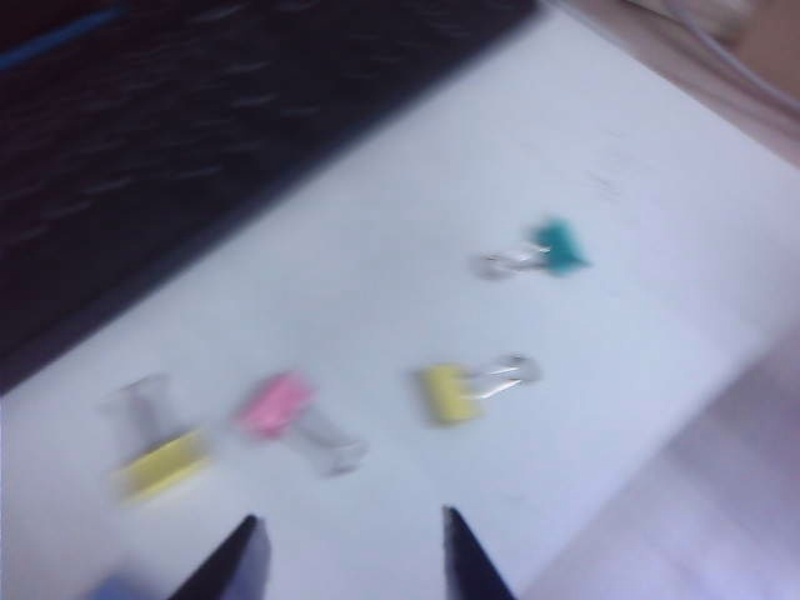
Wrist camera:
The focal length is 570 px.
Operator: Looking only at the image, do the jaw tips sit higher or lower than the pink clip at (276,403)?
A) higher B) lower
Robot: B
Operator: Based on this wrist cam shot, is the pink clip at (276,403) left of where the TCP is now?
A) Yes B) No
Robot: A
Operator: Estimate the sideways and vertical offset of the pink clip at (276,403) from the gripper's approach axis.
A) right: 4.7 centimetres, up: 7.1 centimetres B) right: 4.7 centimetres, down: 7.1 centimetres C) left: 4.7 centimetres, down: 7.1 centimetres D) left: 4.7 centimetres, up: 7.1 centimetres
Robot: C
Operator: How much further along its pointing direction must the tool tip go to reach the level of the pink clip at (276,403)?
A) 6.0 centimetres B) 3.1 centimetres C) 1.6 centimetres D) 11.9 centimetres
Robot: D
